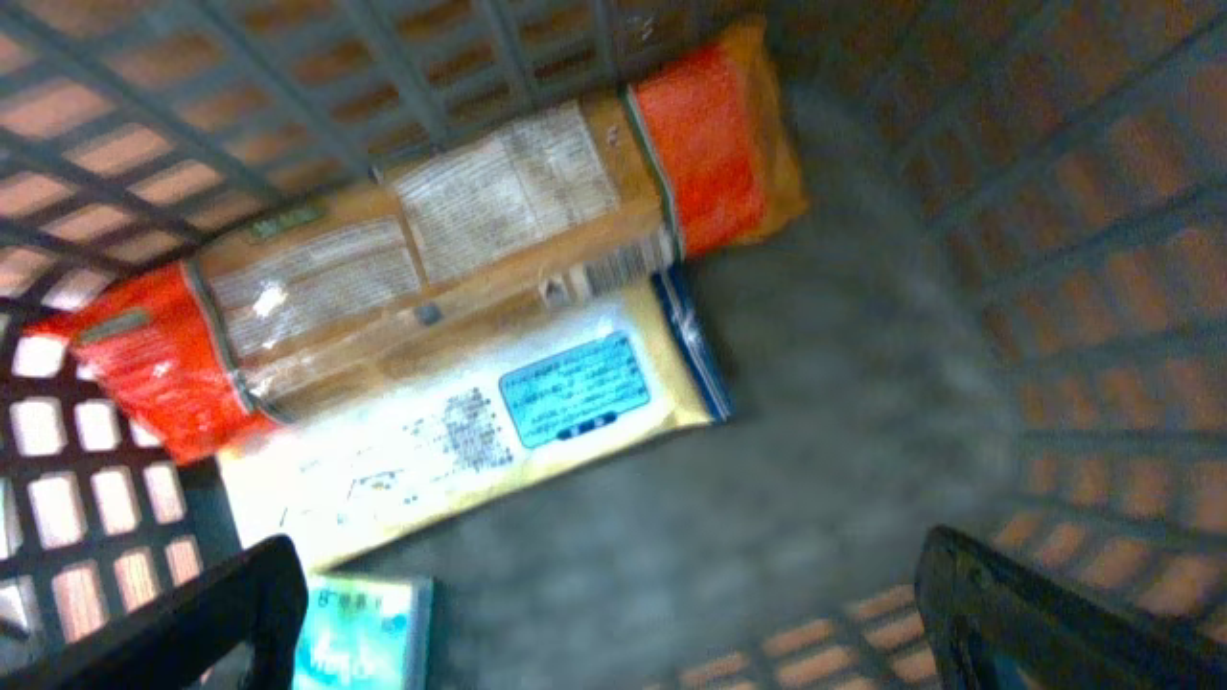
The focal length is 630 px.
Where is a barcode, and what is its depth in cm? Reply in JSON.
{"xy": [645, 257], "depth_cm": 26.2}
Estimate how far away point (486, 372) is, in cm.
27.2
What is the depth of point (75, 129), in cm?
18.9
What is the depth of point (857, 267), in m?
0.288
